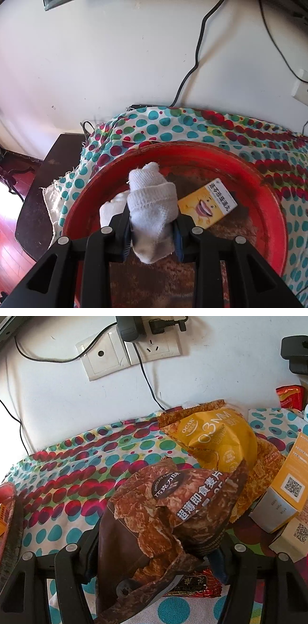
1. Estimate the distance between the camera and point (187, 371).
A. 12.3 centimetres
B. 23.6 centimetres
B
2. Relative to the camera, is the dotted cloth-covered tabletop located at (93, 464) nearer than point (59, 499)?
A. Yes
B. No
B
3. I want to know how far the brown cereal bag located at (164, 527) is from the camera.
A. 6.5 centimetres
B. 12.5 centimetres
A
4. In three-dimensional space, how far apart are the dotted cloth-covered tabletop located at (93, 464) and the brown cereal bag located at (164, 527)?
A. 10.3 centimetres
B. 2.3 centimetres
C. 21.7 centimetres
D. 4.9 centimetres
C
5. I'm trying to figure out if point (155, 418) or point (148, 515) is closer to the camera. Which?
A. point (148, 515)
B. point (155, 418)
A
6. I need the actual distance from point (59, 499) to point (155, 418), not the on-screen one.
A. 40.1 centimetres
B. 21.9 centimetres
C. 73.4 centimetres
D. 134.1 centimetres
B
7. Which is nearer to us in this shot, point (82, 350) or point (248, 544)?
A. point (248, 544)
B. point (82, 350)
A
8. Estimate depth: point (202, 351).
A. 9.9 centimetres
B. 43.0 centimetres
C. 20.7 centimetres
C
